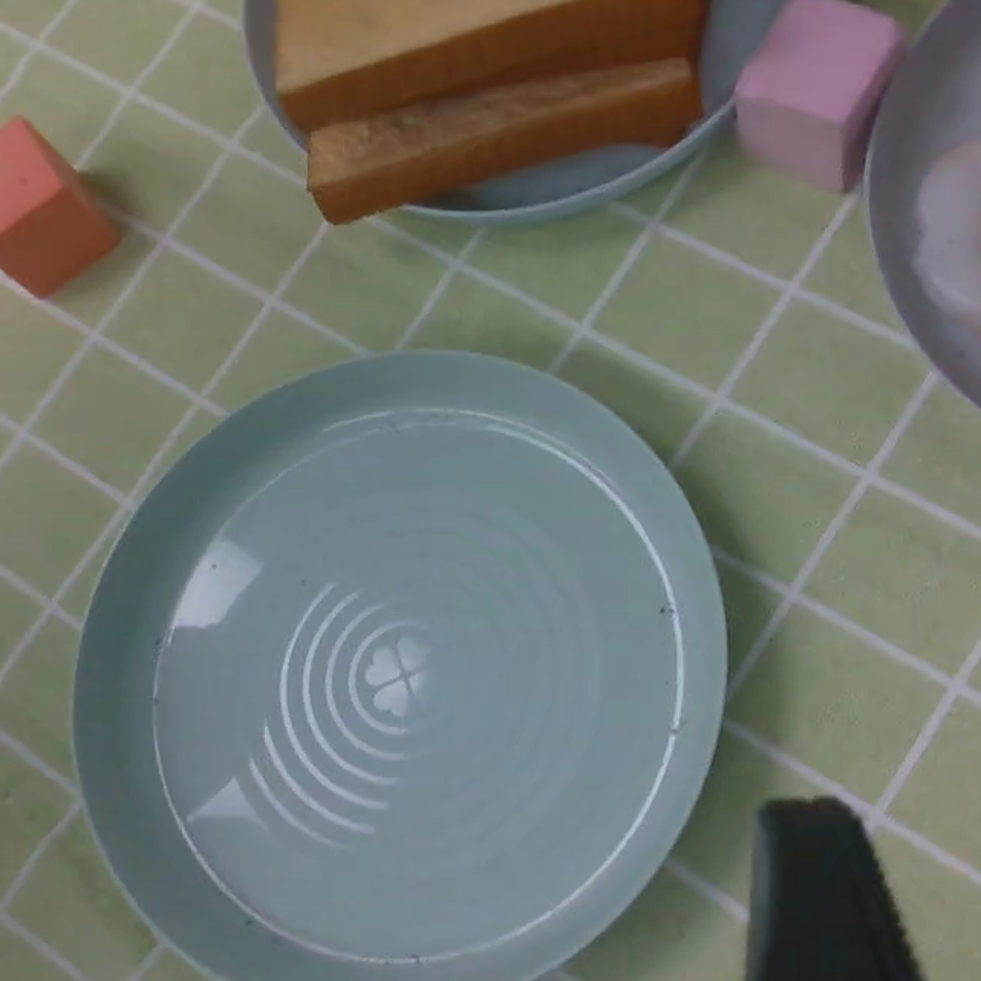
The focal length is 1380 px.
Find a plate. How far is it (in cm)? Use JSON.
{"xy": [401, 678], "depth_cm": 39.5}
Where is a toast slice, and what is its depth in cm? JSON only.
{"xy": [423, 150], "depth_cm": 40.5}
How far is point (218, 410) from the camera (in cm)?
44.0
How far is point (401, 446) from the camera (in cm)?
41.6
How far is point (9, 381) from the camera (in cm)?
46.2
